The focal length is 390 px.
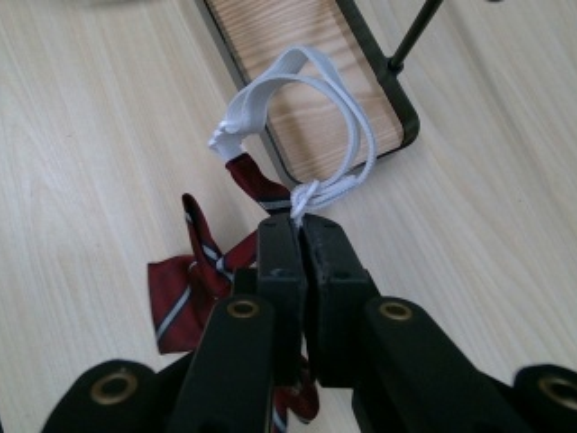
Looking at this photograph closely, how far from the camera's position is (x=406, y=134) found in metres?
0.282

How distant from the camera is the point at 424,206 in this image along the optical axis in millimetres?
296

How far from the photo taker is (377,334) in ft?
0.215

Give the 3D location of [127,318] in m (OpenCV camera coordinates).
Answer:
(-0.109, 0.069, 0.256)

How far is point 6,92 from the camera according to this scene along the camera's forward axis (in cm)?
26.7

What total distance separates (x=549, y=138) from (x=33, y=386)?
16.16 inches

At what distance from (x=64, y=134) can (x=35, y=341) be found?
14.4 centimetres

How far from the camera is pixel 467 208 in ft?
0.986

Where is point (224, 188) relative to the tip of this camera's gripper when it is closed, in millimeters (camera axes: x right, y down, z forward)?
(-46, -26, 166)

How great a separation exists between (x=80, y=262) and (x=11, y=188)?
72 millimetres

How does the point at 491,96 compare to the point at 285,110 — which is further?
the point at 491,96

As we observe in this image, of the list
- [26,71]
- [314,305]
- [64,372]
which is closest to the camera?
[314,305]

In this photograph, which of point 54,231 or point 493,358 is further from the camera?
point 493,358

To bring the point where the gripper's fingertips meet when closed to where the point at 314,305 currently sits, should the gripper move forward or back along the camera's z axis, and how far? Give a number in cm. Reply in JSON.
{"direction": "back", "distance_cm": 3.3}

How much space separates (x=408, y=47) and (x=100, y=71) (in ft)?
0.706

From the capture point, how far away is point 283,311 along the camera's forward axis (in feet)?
0.246

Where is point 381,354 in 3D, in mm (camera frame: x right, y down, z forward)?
(15, 22, 63)

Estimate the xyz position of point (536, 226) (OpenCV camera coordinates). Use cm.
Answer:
(18.2, 0.7, 30.4)

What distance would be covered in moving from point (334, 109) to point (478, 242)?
14.4 cm

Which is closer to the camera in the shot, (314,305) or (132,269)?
(314,305)

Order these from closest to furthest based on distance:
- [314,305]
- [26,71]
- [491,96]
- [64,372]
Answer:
[314,305], [64,372], [26,71], [491,96]

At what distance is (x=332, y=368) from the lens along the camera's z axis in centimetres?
7.8

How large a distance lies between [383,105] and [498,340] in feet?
0.611

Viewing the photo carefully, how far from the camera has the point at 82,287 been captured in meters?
0.255

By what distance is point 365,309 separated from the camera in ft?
0.236

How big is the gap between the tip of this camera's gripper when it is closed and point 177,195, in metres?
0.180

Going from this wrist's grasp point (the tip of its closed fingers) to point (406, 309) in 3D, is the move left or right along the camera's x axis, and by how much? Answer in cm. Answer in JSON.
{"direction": "right", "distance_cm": 2.1}
